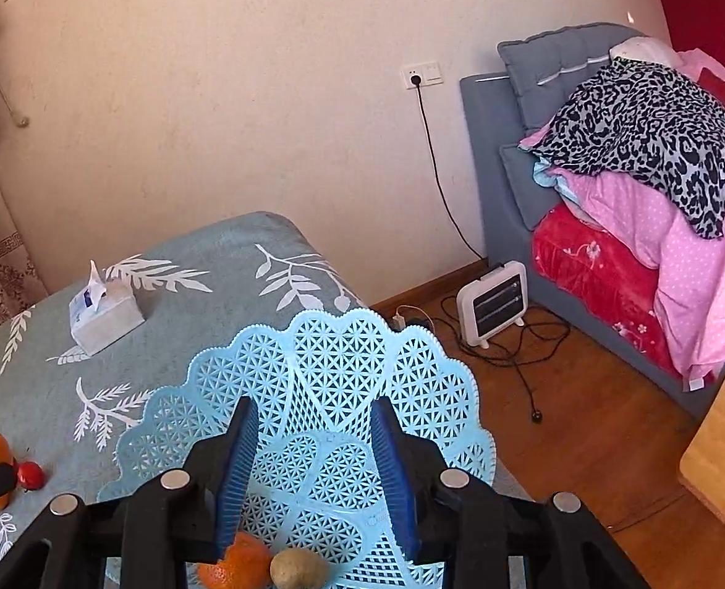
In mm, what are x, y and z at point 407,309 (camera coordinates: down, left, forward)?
(64, -190, 1595)

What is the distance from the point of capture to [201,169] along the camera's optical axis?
3.585 feet

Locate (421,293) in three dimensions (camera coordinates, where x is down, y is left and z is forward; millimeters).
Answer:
(-6, -253, 1608)

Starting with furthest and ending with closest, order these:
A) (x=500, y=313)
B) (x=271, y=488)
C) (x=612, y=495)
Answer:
1. (x=500, y=313)
2. (x=612, y=495)
3. (x=271, y=488)

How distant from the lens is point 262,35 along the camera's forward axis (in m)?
0.99

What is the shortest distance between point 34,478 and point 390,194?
4.431 ft

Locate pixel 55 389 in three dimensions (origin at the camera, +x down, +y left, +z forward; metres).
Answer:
(0.109, 0.355, 0.328)

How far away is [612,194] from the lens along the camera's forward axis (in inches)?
37.25

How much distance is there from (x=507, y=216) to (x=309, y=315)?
1351 millimetres

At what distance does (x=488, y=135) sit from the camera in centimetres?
132.1

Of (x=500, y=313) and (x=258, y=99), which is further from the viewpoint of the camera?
(x=500, y=313)

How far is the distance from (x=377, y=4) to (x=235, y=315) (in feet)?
4.25

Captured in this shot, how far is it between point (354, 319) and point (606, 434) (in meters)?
1.06

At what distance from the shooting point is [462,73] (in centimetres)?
129.9

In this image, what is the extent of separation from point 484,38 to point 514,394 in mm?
1379

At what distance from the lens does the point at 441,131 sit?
1.36m

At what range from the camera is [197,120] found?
102.9cm

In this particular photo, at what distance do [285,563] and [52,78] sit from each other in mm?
1384

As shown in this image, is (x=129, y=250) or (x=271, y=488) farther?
(x=129, y=250)

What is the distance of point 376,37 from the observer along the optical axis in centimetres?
113.2

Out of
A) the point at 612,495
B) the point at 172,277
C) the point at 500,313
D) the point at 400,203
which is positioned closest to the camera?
the point at 172,277

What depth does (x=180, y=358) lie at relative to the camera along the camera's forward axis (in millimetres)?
341

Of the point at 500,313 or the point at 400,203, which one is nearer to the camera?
the point at 500,313
